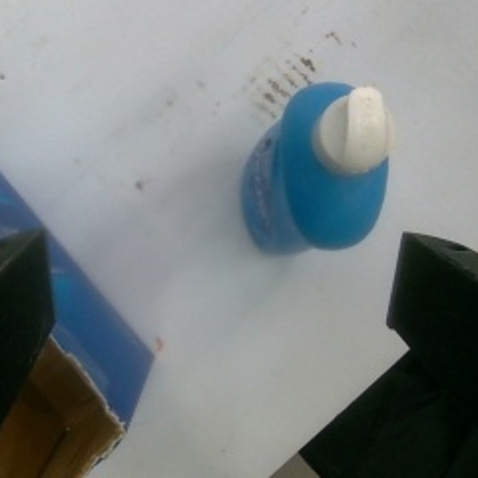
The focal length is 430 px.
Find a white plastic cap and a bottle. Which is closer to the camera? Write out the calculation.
White plastic cap: at (353, 128), depth ≈ 17.5 cm
Bottle: at (315, 174), depth ≈ 19.8 cm
Compare the depths: 17.5 < 19.8
Closer to the camera: white plastic cap
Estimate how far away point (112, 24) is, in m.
0.376
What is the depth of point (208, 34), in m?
0.375
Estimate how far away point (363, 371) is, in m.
0.360
